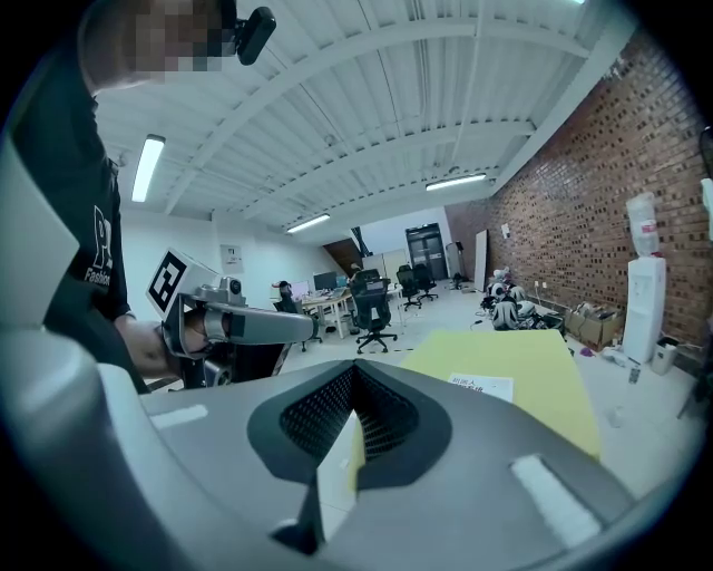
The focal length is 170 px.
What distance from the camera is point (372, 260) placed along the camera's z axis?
230.11 inches

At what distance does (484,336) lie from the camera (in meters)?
0.64

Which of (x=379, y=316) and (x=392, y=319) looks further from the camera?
(x=392, y=319)

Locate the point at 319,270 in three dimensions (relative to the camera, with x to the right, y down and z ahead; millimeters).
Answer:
(-1296, -315, 5728)

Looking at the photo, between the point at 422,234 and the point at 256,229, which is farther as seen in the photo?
the point at 422,234

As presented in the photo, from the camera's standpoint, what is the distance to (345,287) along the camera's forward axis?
353.7cm

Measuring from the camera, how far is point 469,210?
4.95m

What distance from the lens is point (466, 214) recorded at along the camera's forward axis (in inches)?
208.82

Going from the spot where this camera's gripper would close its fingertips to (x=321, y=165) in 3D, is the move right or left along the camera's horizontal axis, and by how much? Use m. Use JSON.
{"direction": "left", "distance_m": 0.557}

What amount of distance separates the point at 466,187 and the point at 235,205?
5217 millimetres

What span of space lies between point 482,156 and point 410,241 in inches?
139.33

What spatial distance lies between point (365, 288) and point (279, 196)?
2.35 meters

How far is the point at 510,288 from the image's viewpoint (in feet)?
8.42

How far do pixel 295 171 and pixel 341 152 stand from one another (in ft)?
2.63

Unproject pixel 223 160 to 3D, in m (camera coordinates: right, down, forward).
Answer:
(-1.781, -1.597, 1.617)

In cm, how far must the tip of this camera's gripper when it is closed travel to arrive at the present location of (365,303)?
213.5

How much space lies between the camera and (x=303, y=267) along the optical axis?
16.667 feet

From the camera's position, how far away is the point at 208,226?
265.8cm

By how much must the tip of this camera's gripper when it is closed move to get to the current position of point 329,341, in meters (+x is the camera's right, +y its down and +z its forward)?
(-0.498, 1.090, 2.862)

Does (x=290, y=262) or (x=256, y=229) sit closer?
(x=256, y=229)

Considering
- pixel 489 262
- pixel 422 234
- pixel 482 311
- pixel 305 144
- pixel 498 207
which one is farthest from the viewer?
pixel 422 234

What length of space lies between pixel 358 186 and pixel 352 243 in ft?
6.82

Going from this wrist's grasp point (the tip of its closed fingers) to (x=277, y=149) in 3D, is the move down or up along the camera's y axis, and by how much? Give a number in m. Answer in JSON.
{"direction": "up", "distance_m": 1.786}

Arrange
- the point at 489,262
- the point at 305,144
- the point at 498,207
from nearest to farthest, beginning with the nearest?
the point at 305,144 → the point at 498,207 → the point at 489,262

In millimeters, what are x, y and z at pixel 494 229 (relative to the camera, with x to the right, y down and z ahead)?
(3601, -1321, 3618)

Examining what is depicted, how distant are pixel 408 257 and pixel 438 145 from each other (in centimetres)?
389.3

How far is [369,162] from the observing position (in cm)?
224.0
